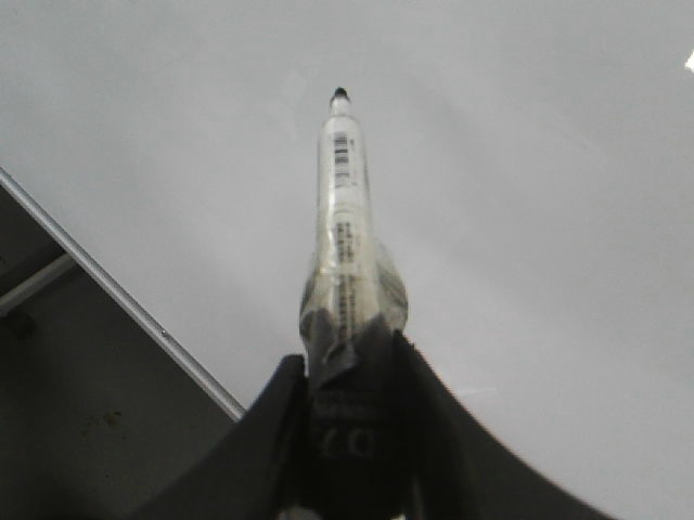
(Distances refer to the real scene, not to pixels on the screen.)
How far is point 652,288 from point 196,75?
0.310 meters

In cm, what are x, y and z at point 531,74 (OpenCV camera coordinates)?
(9.1, -8.3, 25.9)

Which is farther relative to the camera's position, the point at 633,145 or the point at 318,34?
the point at 318,34

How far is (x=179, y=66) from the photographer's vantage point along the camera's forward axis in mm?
383

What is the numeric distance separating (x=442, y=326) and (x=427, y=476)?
250 mm

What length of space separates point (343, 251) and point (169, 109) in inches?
12.88

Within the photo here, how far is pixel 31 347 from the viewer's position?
1.138 metres

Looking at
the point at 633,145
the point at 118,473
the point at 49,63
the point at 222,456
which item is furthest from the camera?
the point at 118,473

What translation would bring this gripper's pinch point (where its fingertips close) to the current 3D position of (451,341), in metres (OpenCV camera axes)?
(0.060, 0.023, 0.197)

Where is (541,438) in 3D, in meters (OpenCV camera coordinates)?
(0.109, 0.105, 0.296)

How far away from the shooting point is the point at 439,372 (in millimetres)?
322

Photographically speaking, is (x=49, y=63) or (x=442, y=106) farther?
(x=49, y=63)

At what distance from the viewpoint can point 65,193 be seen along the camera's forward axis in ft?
1.619

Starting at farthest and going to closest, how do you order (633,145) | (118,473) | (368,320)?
(118,473)
(633,145)
(368,320)

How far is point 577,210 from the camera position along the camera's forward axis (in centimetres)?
26.1

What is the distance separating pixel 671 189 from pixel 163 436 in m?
1.036

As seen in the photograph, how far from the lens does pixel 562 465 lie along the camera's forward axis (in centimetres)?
29.3

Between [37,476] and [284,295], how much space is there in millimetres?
902

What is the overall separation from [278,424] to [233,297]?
1.091 feet

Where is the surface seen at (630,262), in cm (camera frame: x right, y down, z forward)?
(13.5, 0.7, 25.4)

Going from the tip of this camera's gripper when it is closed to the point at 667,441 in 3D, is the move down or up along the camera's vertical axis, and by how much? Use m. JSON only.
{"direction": "down", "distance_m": 0.062}

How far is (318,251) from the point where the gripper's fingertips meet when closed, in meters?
0.032

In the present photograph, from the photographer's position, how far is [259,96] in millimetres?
351

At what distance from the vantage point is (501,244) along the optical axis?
0.934 feet

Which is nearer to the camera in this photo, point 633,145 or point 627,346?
point 633,145

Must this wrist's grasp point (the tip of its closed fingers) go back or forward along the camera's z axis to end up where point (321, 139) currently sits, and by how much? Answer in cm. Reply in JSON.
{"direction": "forward", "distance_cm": 12.0}

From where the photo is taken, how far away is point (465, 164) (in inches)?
11.26
